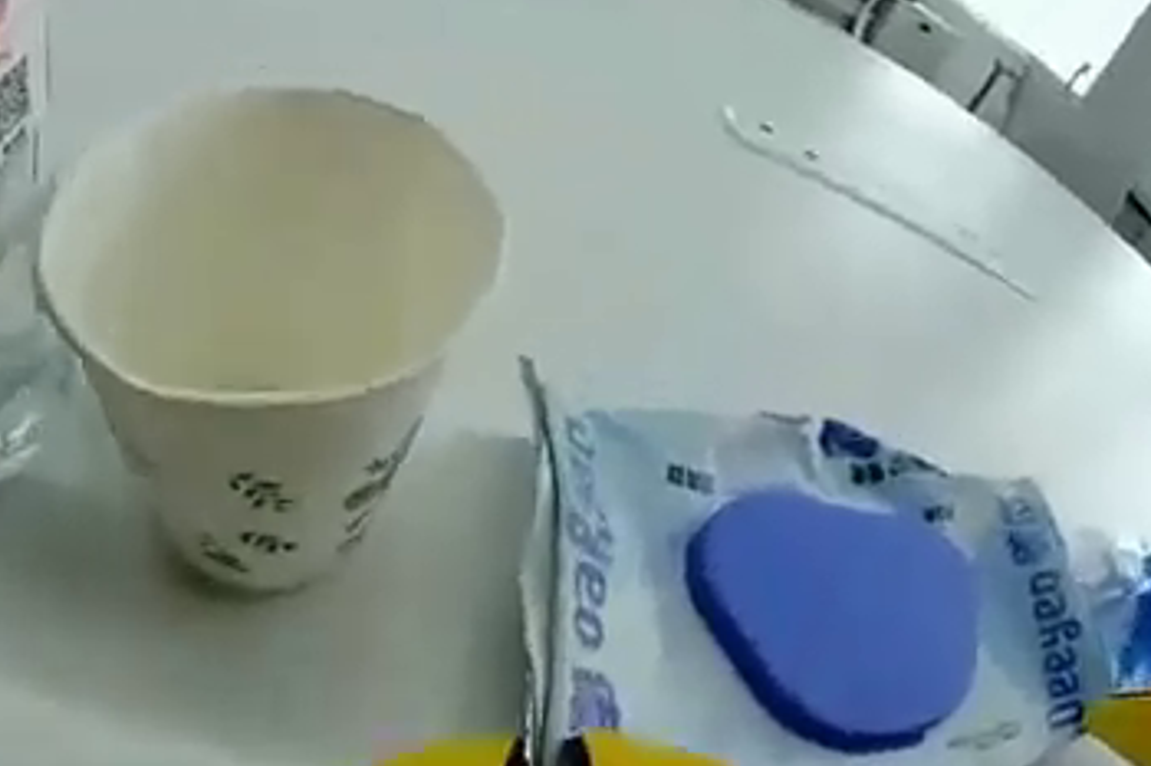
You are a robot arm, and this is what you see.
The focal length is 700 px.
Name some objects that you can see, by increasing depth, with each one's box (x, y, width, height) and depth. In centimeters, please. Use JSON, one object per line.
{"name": "blue oval sponge", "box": [687, 490, 293, 263], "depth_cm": 16.8}
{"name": "white plastic strip", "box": [723, 108, 313, 191], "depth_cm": 40.5}

